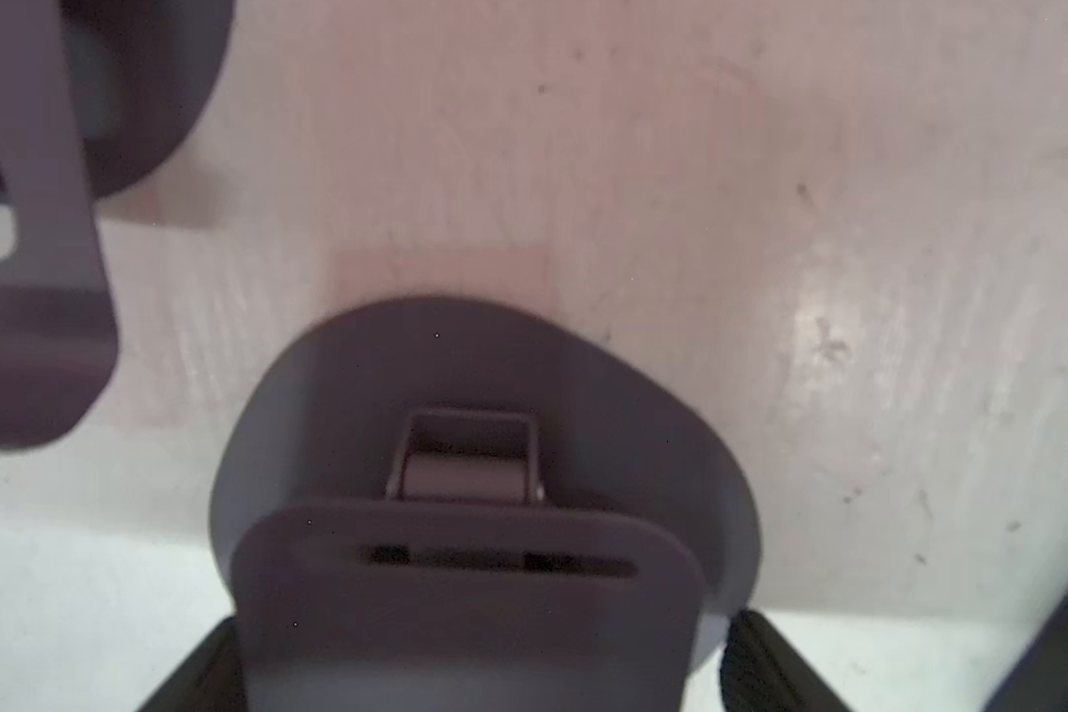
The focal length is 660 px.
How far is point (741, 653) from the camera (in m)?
0.084
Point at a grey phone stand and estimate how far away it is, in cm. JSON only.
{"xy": [465, 707], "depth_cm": 8.8}
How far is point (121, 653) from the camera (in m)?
0.127
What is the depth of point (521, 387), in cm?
9.3
